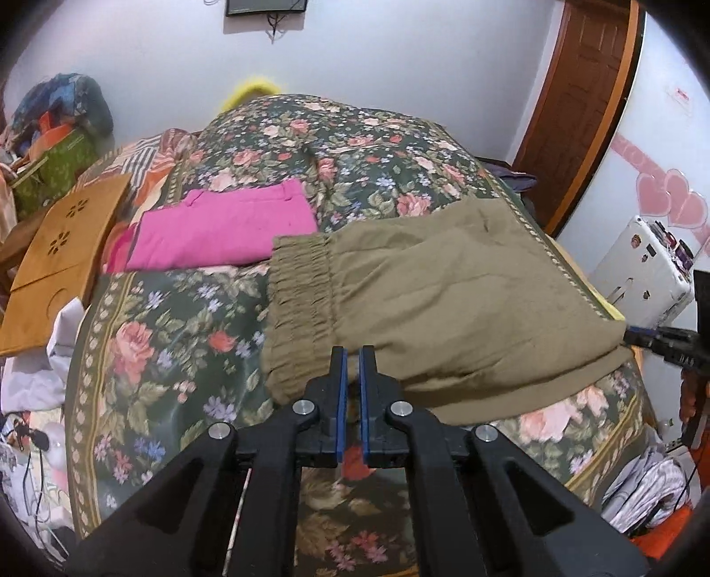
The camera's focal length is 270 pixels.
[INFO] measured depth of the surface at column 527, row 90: 148.5 centimetres
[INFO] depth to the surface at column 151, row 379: 16.4 centimetres
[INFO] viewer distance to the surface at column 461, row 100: 150.3 centimetres
